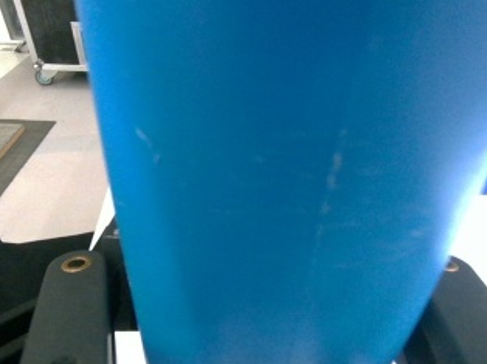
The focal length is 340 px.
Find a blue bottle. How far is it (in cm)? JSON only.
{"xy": [281, 178], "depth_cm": 4.1}
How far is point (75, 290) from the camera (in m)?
0.07
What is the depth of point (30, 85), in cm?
186.4
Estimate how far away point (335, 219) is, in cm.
4.4
